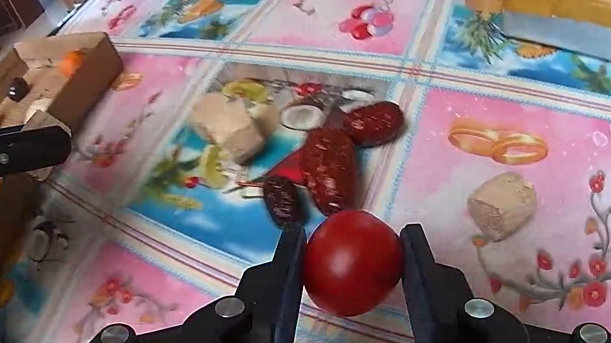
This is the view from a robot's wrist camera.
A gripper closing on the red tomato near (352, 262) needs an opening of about 28 millimeters.
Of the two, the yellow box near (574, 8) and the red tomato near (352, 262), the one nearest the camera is the red tomato.
